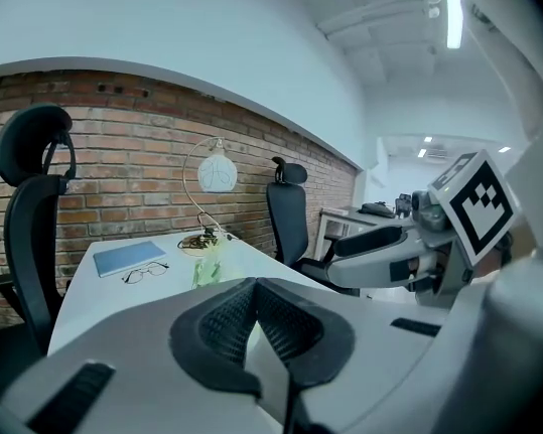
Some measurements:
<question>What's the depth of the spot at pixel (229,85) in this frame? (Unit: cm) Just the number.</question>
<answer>51.2</answer>
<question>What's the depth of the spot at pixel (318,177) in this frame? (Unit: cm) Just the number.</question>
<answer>150.6</answer>
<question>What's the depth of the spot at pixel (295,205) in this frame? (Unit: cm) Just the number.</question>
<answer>96.7</answer>
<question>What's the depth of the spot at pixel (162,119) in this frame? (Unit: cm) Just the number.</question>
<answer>47.0</answer>
